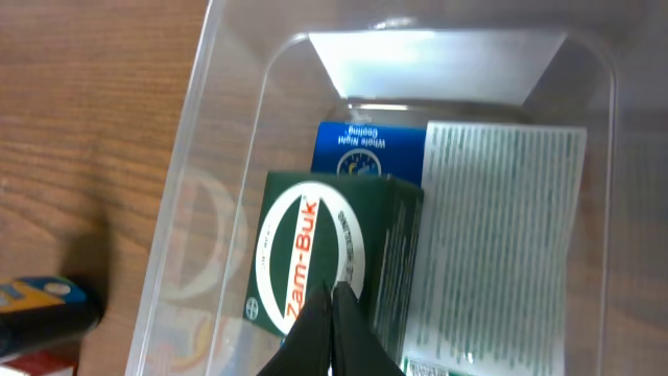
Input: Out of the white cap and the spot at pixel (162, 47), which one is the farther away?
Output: White cap not found
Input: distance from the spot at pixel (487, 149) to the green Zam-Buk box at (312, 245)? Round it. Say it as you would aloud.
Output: Seven centimetres
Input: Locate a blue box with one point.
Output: (367, 151)
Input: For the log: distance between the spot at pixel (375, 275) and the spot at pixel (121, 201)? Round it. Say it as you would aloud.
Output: Twenty centimetres
